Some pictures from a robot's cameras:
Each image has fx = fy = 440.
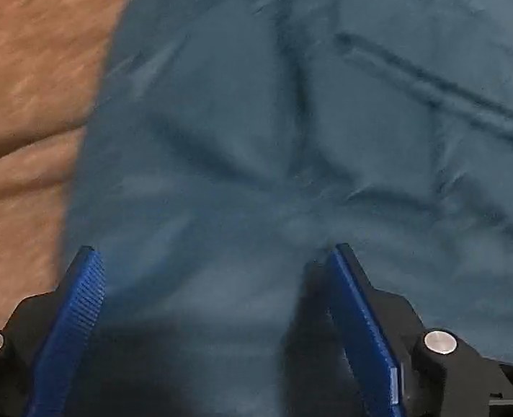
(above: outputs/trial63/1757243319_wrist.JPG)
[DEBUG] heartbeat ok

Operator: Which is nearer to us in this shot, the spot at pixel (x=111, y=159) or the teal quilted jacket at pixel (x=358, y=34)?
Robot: spot at pixel (x=111, y=159)
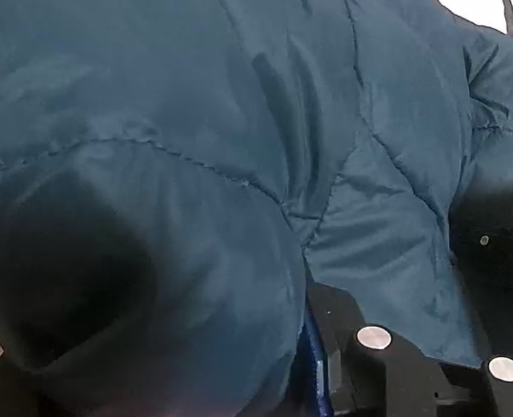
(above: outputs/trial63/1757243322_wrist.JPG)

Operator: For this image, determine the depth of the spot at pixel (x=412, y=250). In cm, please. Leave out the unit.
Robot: 18.0
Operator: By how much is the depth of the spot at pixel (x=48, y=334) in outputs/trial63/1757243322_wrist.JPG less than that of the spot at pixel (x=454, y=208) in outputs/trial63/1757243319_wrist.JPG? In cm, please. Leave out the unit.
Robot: 11.4
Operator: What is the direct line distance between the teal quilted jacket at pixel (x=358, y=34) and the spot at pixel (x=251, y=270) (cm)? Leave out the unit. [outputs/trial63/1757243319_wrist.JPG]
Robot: 11.5
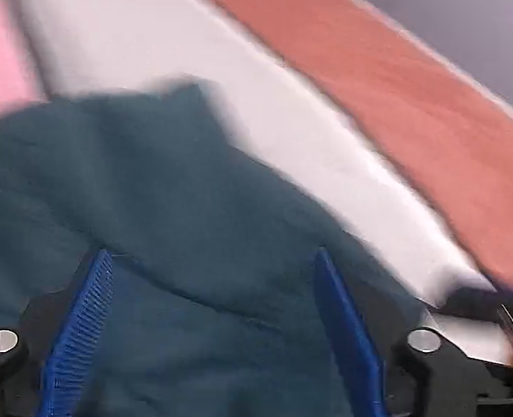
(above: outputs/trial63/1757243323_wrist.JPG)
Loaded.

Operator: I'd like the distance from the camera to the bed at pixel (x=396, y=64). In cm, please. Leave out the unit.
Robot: 64.1
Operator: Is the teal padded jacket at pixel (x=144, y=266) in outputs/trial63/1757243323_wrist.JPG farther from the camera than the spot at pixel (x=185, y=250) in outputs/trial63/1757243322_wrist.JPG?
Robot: yes
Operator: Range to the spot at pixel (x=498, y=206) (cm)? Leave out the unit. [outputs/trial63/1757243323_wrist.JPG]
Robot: 46.6
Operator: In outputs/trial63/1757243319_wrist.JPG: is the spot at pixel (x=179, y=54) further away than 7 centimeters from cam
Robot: yes
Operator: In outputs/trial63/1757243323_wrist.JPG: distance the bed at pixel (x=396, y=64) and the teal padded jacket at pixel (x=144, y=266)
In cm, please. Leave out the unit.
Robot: 53.0
